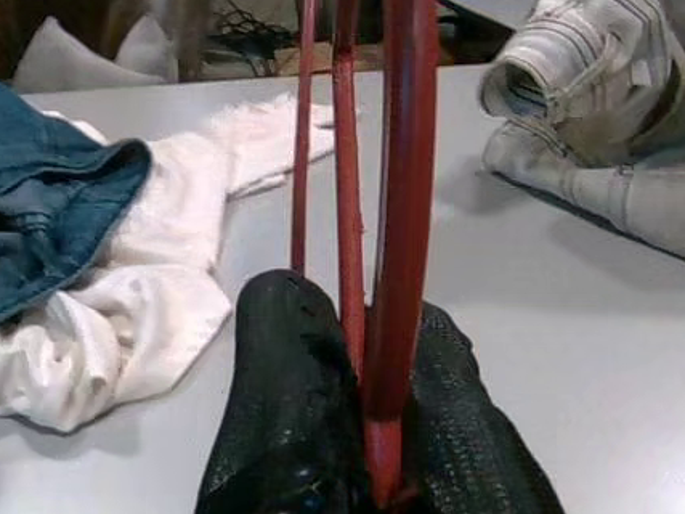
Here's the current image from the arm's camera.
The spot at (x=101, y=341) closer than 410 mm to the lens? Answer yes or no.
yes
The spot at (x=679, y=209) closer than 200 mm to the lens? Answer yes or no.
no
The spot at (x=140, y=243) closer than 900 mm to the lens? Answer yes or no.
yes
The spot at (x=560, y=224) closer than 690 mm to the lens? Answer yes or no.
yes
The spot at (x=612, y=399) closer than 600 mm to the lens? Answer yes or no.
yes
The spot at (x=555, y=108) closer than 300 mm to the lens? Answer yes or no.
no
